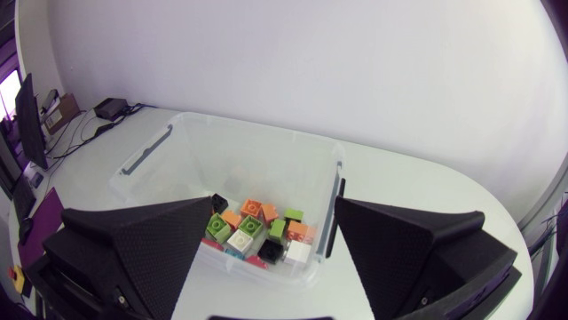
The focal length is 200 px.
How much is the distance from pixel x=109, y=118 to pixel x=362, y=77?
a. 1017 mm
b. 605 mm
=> a
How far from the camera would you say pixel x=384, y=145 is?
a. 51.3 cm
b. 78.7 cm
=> a
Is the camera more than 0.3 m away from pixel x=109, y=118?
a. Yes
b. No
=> a
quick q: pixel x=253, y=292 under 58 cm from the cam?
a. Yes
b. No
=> a
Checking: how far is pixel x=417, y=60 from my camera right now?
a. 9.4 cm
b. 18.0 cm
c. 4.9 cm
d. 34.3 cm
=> d
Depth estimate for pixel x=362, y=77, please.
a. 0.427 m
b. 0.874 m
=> a
